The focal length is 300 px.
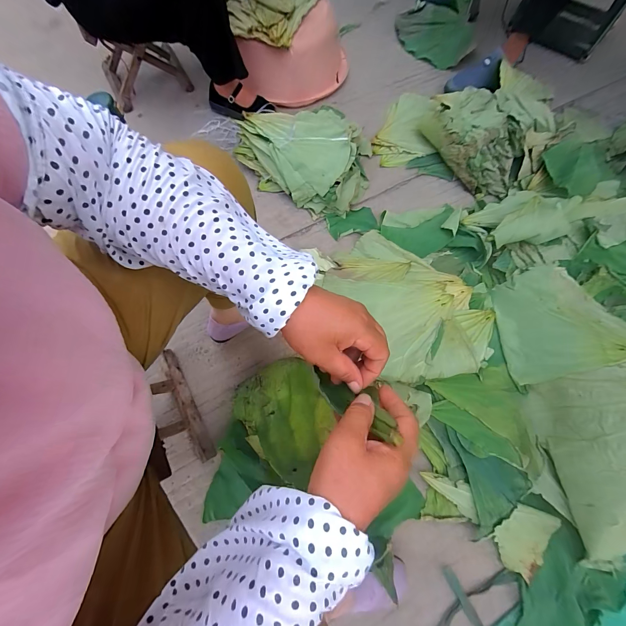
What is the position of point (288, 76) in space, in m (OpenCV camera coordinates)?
(-0.087, -0.846, 1.089)

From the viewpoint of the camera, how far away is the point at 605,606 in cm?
61.3

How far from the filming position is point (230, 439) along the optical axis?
27.10 inches

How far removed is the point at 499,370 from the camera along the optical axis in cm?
73.3

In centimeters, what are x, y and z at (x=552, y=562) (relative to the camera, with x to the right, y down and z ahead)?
(50.2, 52.3, 63.7)

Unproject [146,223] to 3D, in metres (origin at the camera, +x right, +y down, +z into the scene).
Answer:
(-0.151, -0.081, 0.275)

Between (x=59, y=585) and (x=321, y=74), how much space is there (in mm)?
1430

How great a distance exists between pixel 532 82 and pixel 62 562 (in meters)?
1.596

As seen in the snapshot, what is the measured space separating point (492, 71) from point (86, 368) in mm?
1448

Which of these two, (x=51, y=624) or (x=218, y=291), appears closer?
(x=51, y=624)

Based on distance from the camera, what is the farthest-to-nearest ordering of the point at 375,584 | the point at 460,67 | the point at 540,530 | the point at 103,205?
1. the point at 460,67
2. the point at 540,530
3. the point at 375,584
4. the point at 103,205

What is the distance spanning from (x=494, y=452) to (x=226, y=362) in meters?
0.661

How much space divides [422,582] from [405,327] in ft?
1.736

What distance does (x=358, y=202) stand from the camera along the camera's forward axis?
97.2cm

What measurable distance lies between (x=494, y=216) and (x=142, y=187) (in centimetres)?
90.8

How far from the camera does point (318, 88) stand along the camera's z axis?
1.141 m

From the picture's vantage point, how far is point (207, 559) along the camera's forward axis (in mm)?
274

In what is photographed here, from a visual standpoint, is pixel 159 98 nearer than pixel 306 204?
No

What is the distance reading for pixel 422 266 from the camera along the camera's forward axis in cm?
82.1

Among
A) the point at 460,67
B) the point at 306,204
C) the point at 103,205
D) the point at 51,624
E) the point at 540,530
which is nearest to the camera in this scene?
the point at 51,624

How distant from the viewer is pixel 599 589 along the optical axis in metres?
0.626

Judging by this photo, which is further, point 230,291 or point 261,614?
point 230,291

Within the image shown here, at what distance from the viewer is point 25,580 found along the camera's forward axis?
0.176m
